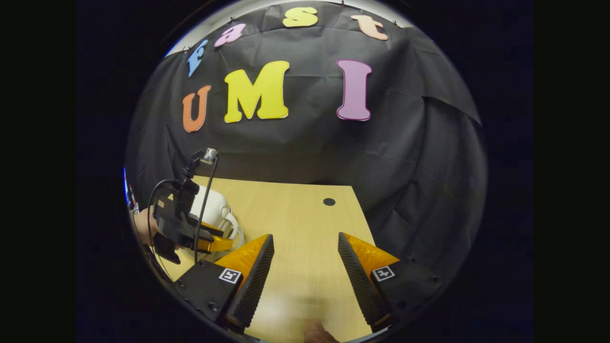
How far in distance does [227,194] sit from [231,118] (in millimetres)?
441

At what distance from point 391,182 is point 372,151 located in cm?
27.1

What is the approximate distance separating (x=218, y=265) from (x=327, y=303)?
0.38m

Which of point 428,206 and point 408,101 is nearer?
point 408,101

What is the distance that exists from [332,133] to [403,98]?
1.563ft

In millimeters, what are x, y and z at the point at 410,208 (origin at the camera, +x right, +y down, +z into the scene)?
(741, 173, 879)

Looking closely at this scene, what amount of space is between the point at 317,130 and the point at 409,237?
1022 millimetres

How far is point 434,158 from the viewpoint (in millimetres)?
657

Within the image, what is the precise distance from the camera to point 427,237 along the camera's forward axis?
0.72 metres

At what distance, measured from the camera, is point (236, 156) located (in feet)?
2.57

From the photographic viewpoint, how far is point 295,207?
671 mm

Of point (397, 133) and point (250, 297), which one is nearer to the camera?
point (250, 297)

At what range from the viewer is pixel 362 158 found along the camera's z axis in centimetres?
76.2

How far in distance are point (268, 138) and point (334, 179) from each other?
425 millimetres

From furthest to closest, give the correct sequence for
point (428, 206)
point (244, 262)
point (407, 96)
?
point (428, 206)
point (407, 96)
point (244, 262)

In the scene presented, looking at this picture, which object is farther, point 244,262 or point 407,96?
point 407,96

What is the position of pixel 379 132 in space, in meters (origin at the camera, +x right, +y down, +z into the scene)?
(0.388, -0.305, 0.680)

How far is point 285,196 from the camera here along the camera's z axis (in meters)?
0.75

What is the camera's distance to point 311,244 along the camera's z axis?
19.23 inches

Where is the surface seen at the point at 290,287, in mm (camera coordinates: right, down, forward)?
(-31, 310, 340)

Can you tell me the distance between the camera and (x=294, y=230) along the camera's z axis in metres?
0.55

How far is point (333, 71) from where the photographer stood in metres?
0.51

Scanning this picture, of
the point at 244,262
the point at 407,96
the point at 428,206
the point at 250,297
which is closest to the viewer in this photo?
the point at 250,297
